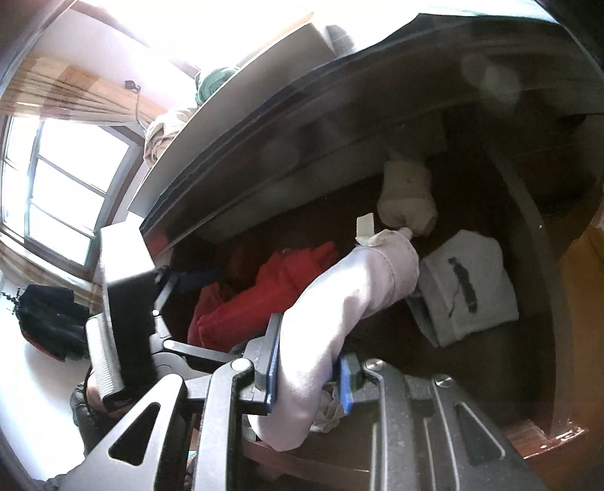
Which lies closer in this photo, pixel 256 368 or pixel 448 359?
pixel 256 368

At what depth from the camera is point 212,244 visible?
347mm

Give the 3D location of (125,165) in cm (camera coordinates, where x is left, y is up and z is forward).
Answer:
(126.0, 67.5, 118.7)

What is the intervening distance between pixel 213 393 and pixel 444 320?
13.5 cm

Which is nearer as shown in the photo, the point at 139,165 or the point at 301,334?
the point at 301,334

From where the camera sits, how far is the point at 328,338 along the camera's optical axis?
81mm

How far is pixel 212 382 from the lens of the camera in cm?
6.5

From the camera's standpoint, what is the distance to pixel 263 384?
0.069 meters

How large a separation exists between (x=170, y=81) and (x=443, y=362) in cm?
157.3

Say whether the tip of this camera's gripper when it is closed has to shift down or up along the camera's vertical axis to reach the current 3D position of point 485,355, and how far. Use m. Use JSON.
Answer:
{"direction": "down", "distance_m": 0.025}

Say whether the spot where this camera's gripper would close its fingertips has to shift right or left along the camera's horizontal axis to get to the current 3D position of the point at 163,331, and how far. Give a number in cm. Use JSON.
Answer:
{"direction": "left", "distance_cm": 11.3}

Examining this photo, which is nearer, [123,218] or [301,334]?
[301,334]

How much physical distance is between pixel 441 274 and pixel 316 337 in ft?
0.331

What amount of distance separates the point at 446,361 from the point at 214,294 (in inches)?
9.33

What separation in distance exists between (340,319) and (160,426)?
0.071m

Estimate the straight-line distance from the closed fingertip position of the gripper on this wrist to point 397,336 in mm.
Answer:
74

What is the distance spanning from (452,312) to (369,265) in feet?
0.265

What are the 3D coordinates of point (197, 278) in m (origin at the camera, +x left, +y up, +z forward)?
(0.107, -0.018, 0.221)

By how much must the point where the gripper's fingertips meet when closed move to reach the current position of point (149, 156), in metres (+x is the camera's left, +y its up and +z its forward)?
(0.196, 0.168, 0.097)

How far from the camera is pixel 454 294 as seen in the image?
0.125 m

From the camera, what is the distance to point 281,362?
0.081 m

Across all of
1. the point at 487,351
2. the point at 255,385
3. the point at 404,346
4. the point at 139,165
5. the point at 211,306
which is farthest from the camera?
the point at 139,165

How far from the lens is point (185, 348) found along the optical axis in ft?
0.479

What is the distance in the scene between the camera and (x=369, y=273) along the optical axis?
0.296 feet

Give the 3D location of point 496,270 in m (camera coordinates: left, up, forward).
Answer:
(-0.122, -0.006, 0.110)

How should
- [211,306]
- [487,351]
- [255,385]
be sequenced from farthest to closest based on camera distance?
[211,306]
[487,351]
[255,385]

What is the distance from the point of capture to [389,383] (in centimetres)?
6.7
